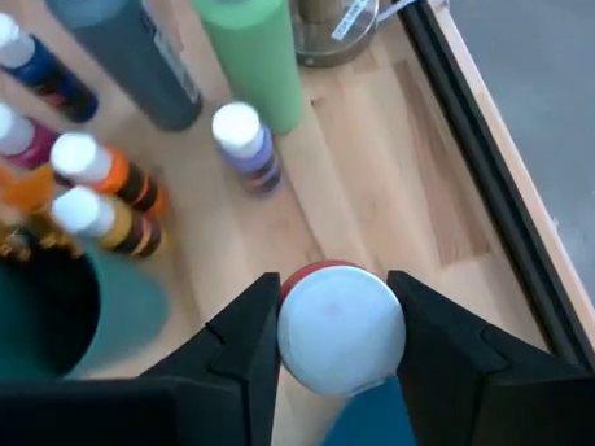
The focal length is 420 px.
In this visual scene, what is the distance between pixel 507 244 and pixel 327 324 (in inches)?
10.45

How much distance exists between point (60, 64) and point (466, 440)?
0.35 metres

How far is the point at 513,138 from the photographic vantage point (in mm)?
1195

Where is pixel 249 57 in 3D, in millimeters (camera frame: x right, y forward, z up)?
(-27, 238, 93)

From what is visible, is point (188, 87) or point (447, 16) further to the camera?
point (447, 16)

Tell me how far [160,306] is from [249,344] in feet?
0.83

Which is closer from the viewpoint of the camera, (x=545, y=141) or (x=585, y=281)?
(x=585, y=281)

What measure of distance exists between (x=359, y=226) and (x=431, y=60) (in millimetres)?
144

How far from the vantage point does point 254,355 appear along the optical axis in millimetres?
67

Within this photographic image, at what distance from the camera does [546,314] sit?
28.2cm

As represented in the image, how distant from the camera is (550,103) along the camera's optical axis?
121.0cm

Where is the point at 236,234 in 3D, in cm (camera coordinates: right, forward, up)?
(-4.7, 32.7, -0.8)

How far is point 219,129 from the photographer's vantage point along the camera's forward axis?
24.0 cm

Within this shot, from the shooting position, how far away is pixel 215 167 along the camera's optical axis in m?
0.34

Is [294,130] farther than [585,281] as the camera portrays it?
No

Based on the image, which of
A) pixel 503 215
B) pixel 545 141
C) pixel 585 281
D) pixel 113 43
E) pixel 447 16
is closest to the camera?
pixel 113 43

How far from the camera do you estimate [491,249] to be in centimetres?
30.8

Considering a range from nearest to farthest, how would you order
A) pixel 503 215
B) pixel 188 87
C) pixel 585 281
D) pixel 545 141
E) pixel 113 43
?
pixel 113 43, pixel 503 215, pixel 188 87, pixel 585 281, pixel 545 141

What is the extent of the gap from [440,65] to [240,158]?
184mm

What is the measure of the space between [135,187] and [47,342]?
110mm

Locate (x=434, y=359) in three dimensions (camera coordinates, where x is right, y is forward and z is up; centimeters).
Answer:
(2.5, 7.7, -2.5)

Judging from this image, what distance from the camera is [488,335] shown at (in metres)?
0.07

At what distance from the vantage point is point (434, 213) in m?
0.32
